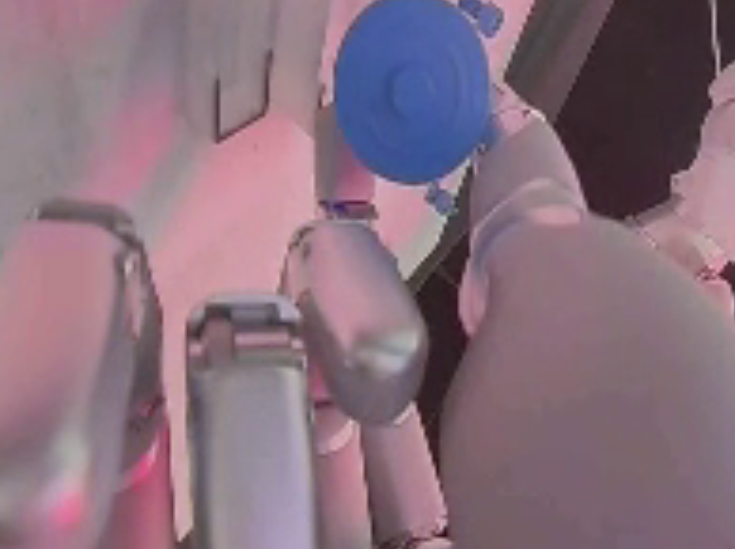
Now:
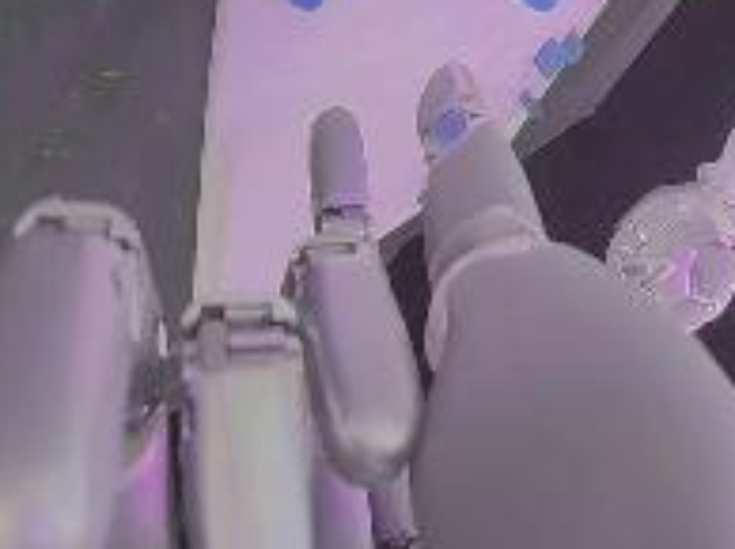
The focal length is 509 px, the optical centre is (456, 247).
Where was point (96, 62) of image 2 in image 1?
out of view
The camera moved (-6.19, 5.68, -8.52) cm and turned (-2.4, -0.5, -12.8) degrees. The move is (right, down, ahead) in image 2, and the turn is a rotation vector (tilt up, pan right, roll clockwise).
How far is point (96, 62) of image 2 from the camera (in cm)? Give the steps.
Same point in image 1: out of view, so can't triangulate
Depth by eye ≈ 11.9 cm
